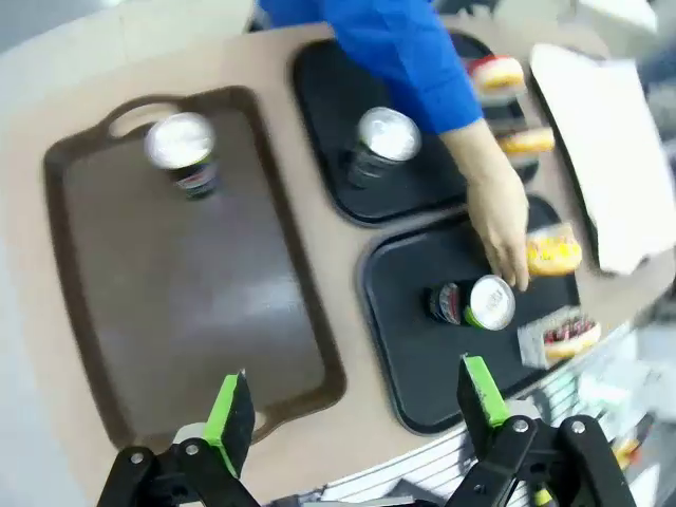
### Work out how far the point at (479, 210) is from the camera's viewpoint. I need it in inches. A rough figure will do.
16 in

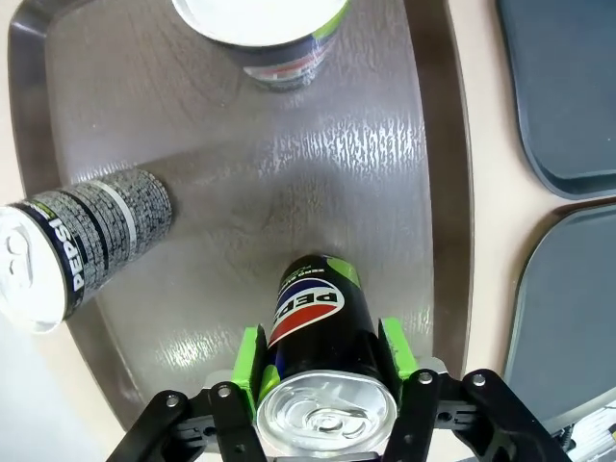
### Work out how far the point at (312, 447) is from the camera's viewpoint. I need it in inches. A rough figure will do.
5 in

